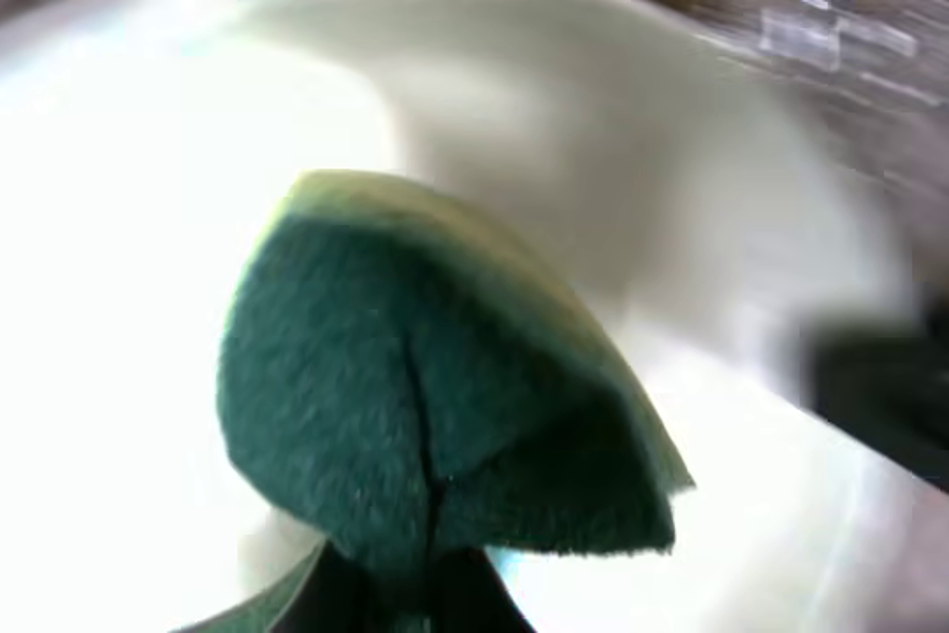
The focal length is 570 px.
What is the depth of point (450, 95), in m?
0.09
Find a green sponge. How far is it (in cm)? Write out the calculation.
Location: (438, 415)
Opposite edges: (265, 237), (572, 551)
Span in pixels = sqrt((572 - 265)^2 + (551 - 237)^2) = 439 px
Real span: about 6.3 cm
Depth = focal length * real span / span in pixels = 570 * 6.3 / 439 = 8.2 cm
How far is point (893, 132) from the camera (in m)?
0.12
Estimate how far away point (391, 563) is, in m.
0.07
